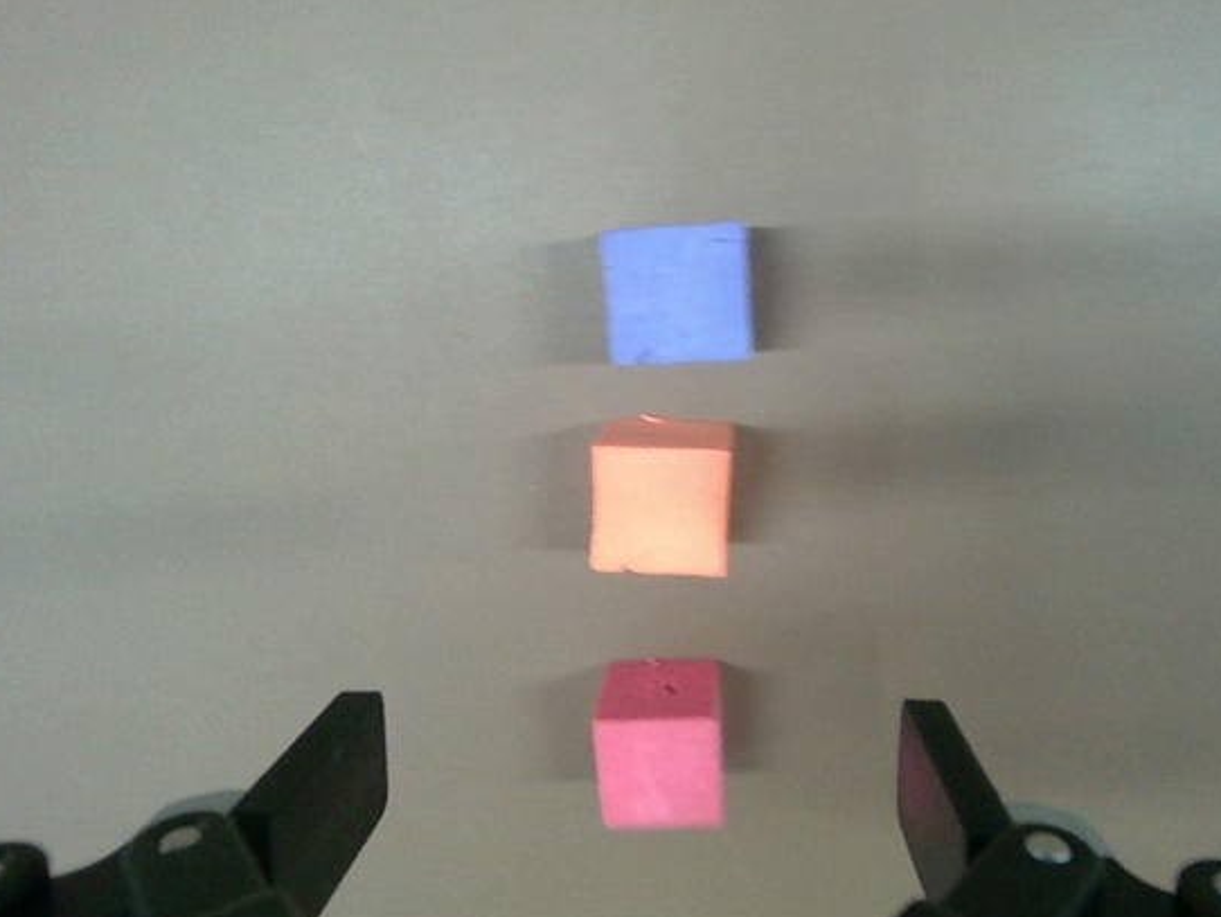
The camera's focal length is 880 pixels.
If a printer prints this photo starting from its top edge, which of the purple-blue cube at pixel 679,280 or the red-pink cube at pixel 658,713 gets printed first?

The purple-blue cube.

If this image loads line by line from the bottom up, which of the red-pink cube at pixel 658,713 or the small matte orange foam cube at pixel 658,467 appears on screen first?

The red-pink cube.

